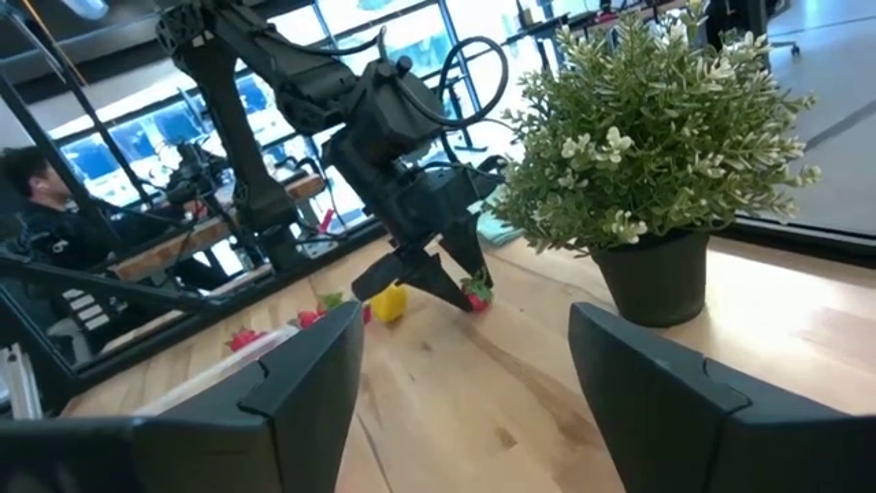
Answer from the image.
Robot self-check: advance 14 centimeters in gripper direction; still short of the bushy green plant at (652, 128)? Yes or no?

Yes

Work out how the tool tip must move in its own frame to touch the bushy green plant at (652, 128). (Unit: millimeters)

Right 116 millimeters, up 29 millimeters, forward 176 millimeters

